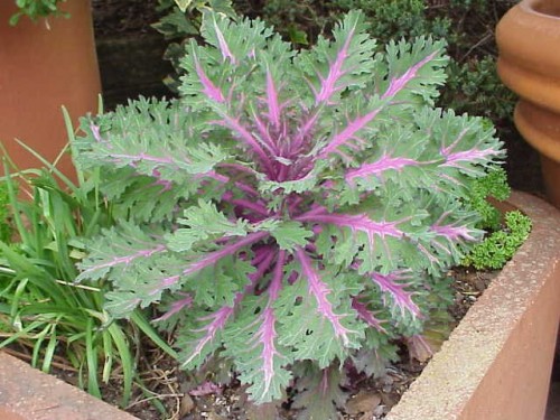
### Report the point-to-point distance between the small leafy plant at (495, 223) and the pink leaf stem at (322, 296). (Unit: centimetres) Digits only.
42.8

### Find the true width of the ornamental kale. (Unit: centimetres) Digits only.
45.2

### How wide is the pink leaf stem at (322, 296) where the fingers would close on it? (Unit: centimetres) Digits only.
1.6

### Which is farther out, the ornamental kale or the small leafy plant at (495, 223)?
small leafy plant

